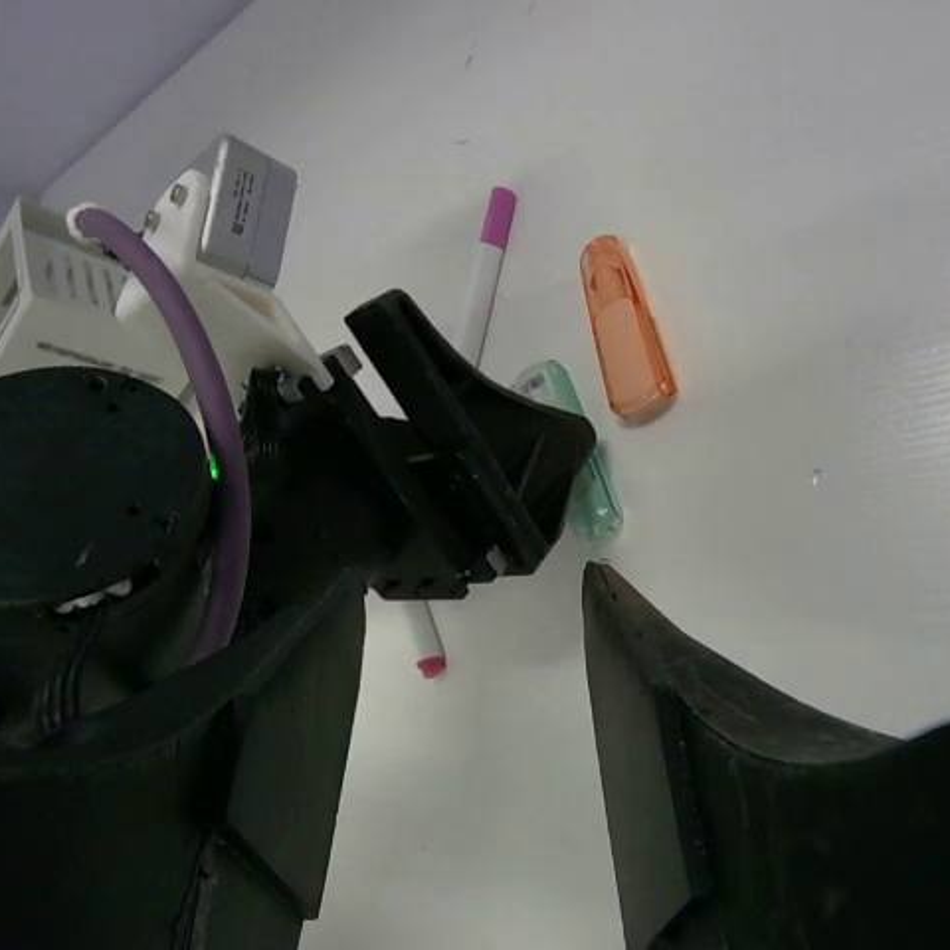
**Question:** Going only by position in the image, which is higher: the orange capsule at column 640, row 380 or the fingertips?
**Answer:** the orange capsule at column 640, row 380

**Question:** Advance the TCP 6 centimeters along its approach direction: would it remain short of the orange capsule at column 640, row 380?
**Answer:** yes

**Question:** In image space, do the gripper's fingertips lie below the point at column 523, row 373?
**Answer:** yes

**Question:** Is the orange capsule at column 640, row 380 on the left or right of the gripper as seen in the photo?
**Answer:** right

